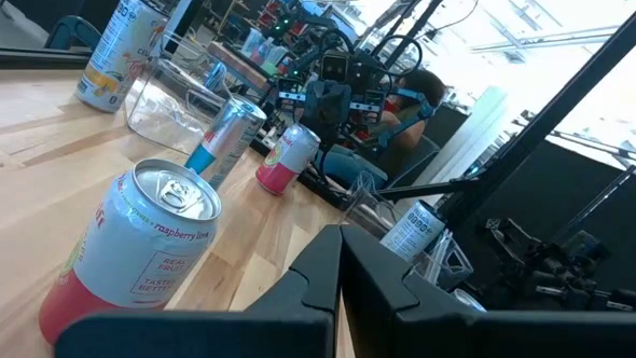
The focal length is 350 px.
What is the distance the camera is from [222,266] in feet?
1.214

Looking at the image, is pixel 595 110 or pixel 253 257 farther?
pixel 595 110

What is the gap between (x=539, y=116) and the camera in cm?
71.3

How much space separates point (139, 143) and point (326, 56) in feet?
1.058

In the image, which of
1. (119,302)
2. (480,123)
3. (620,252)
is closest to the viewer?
(119,302)

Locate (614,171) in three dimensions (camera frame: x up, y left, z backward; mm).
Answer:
(50, -2136, -2524)

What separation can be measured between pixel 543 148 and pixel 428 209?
10.565ft

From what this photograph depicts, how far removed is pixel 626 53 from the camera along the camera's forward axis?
655mm

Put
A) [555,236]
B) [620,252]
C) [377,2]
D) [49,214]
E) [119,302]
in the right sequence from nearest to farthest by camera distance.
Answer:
[119,302], [49,214], [620,252], [555,236], [377,2]

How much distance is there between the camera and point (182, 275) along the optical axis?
0.666 feet

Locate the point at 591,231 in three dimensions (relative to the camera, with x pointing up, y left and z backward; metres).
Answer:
(-0.353, -1.844, -2.365)

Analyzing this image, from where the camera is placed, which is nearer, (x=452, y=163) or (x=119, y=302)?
(x=119, y=302)

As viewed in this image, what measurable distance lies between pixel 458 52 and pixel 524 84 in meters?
0.952

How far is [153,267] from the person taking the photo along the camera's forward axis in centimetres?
18.5

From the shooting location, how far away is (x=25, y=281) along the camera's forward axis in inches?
8.93

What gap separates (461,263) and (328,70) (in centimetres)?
47.4

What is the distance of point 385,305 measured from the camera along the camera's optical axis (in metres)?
0.063

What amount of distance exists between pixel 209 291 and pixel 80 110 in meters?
0.295

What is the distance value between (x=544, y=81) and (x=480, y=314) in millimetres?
5286

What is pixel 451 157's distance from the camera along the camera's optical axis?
16.144 feet

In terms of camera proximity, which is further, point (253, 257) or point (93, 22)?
point (93, 22)

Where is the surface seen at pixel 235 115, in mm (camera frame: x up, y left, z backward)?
(72, 95, -400)

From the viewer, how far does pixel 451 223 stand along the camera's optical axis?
785 millimetres
